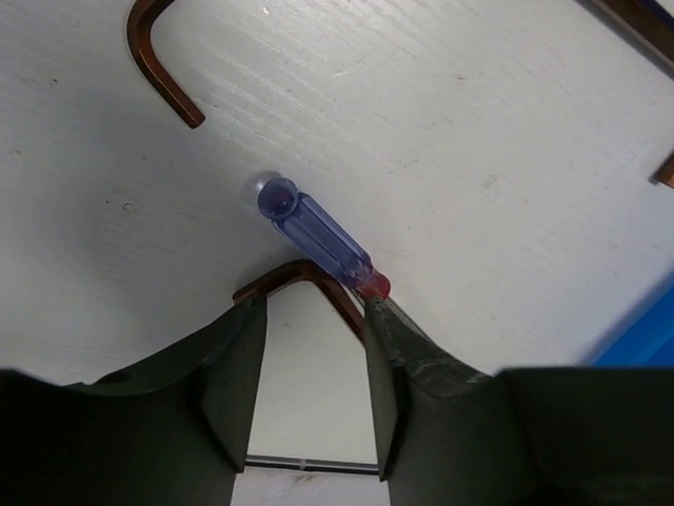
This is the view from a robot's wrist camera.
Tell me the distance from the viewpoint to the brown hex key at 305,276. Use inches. 6.9in.
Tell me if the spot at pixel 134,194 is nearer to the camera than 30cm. yep
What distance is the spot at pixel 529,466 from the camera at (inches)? That's 1.5in.
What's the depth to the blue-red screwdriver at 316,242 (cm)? 16.3cm or so.
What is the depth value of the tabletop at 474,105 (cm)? About 15.5cm from the camera.
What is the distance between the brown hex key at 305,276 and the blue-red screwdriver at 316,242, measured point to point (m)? Somewhere around 0.019m.
